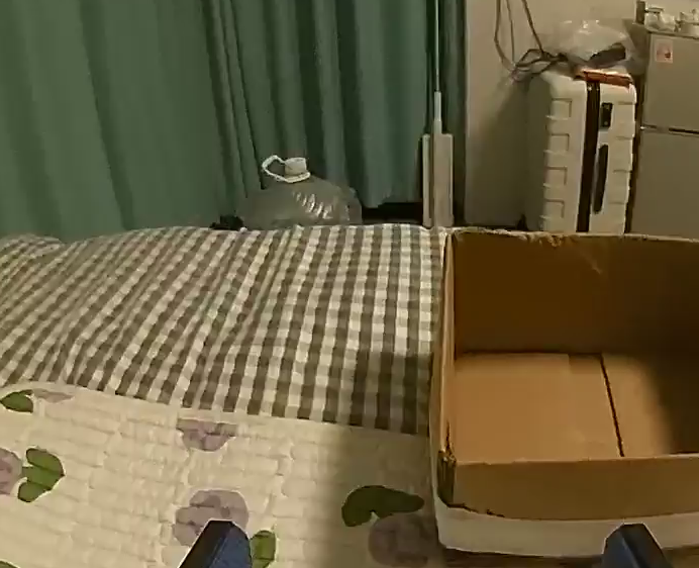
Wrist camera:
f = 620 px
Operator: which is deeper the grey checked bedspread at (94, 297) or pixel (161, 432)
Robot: The grey checked bedspread at (94, 297) is further.
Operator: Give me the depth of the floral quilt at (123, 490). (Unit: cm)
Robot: It's roughly 36 cm from the lens.
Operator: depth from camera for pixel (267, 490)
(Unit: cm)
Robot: About 36 cm from the camera.
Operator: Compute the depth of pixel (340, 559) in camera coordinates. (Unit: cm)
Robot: Approximately 32 cm.
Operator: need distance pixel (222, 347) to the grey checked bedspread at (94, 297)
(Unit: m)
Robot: About 0.15 m.
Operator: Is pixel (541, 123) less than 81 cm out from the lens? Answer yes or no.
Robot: no
